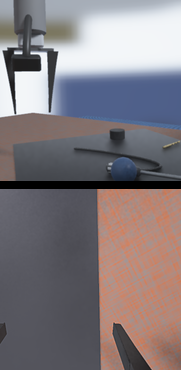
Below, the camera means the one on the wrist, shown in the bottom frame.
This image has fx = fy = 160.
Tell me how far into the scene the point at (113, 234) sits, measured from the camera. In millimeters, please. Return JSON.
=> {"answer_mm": 180}
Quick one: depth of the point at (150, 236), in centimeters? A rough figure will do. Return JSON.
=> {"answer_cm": 18}
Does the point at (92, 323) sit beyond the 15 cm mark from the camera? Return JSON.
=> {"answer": true}
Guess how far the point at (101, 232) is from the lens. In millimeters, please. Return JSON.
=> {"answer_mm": 178}
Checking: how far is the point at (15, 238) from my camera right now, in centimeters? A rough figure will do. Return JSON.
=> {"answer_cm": 17}
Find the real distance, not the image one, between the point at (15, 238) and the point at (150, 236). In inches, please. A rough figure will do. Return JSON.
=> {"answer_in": 6}
